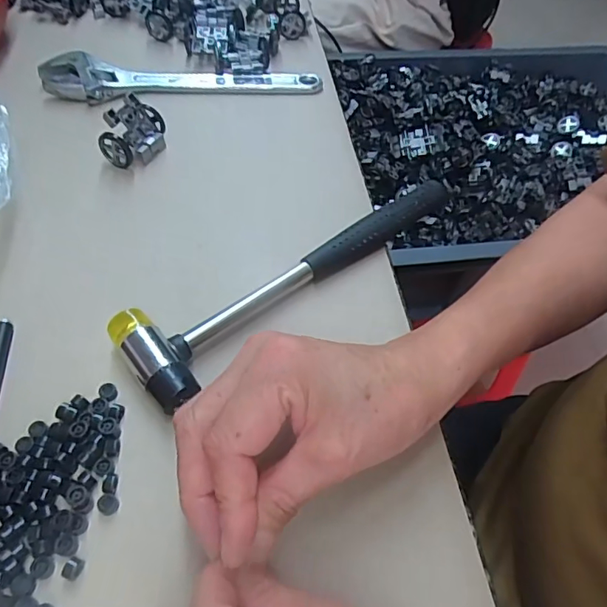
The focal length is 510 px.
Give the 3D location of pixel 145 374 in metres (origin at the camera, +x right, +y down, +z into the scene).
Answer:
(-0.082, 0.037, 0.262)

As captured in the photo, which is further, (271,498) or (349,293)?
(349,293)

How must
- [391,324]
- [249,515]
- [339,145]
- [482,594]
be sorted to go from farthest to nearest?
[339,145]
[391,324]
[482,594]
[249,515]

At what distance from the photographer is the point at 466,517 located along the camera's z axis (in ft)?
0.811

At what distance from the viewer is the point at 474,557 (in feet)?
0.776

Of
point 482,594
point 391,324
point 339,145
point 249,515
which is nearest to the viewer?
point 249,515

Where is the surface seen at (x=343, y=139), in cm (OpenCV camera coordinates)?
(3.3, -13.5, 42.0)

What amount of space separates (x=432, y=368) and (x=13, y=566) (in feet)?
0.665

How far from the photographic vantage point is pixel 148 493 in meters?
0.248

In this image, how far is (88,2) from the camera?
52.8 cm

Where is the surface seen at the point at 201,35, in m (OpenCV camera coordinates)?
(-0.095, -0.252, 0.477)

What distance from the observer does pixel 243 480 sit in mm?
195

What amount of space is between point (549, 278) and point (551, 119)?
532 mm

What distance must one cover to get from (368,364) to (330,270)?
0.119m

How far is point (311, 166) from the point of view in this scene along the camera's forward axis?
1.319ft

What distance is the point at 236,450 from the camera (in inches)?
7.59

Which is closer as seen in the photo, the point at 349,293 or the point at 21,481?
the point at 21,481

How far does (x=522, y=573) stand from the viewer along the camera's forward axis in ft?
0.857

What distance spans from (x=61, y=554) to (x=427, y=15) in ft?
3.215

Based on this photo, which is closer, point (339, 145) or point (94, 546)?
point (94, 546)

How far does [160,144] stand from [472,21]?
2.794 feet

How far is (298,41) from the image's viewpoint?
20.49 inches

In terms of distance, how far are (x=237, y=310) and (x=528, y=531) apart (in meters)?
0.195
